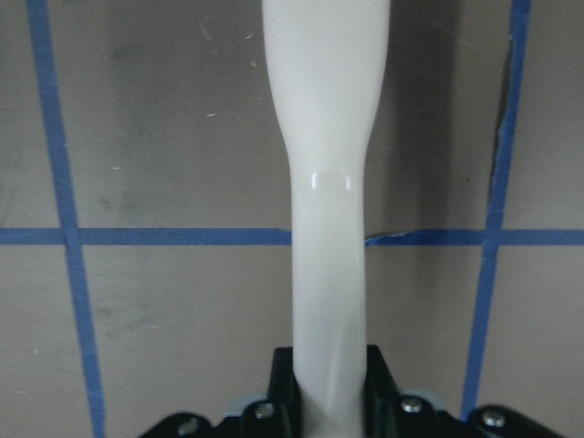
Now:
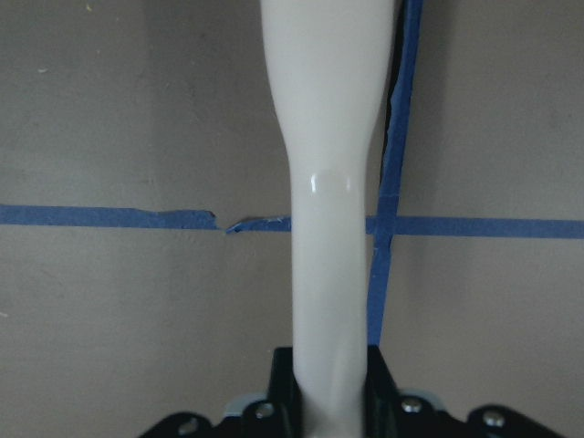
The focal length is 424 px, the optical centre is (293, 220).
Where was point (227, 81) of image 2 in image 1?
hidden
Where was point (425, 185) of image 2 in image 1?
[527, 202]
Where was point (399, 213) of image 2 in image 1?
[503, 227]
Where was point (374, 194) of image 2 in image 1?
[483, 211]
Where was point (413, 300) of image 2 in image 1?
[515, 304]
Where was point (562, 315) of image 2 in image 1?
out of view
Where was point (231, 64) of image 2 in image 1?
hidden
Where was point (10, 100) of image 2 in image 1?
[182, 141]
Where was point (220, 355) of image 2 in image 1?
hidden
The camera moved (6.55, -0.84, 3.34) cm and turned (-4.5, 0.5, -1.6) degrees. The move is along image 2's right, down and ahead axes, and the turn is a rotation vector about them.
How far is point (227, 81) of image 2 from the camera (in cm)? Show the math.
In image 1: hidden, so can't triangulate
Depth by eye ~ 18.4 cm
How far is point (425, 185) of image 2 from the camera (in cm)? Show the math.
In image 1: (527, 202)
Lens distortion: small
Corrected for the turn = (527, 202) rotated by (4.5, -0.5, 1.6) degrees = (524, 175)
Parallax in x = 524 - 425 = 99 px
Pixels from centre = 524 - 293 = 231 px
Depth = (focal length * move right - pixels from centre * move ahead) / parallax = (424 * 6.55 - 231 * 3.34) / 99 = (2777.2 - 771.54) / 99 = 2005.66 / 99 = 20.3 cm
